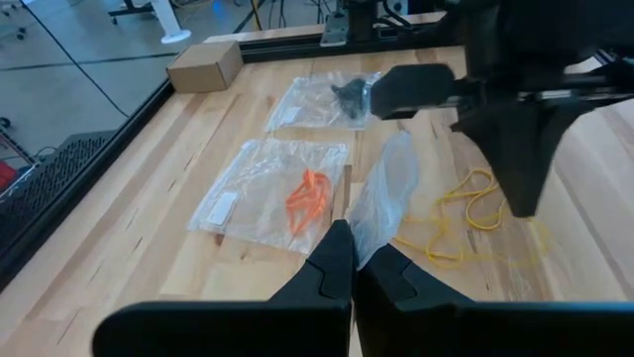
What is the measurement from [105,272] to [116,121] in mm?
2156

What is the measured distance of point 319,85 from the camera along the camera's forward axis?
0.541 meters

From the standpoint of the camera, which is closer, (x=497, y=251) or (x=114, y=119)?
(x=497, y=251)

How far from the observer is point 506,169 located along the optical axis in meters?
0.212

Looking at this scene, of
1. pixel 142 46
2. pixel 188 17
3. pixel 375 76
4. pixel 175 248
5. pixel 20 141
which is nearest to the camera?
pixel 175 248

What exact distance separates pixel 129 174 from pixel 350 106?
1.091 ft

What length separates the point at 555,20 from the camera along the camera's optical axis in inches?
6.66

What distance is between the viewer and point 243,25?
312.9 centimetres

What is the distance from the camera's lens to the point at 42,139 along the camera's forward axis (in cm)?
208.2

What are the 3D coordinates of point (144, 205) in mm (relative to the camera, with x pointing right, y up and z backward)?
(-220, -30, -401)

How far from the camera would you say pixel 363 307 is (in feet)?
0.264

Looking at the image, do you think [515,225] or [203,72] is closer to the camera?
[515,225]

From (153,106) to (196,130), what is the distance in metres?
0.128

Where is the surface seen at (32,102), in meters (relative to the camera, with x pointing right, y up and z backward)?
(-2.300, 0.630, -2.542)

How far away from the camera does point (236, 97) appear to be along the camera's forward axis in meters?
0.566

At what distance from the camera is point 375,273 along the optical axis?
70mm

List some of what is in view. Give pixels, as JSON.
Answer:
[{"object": "clear bag", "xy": [366, 238]}]

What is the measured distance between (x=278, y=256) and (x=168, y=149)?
278mm
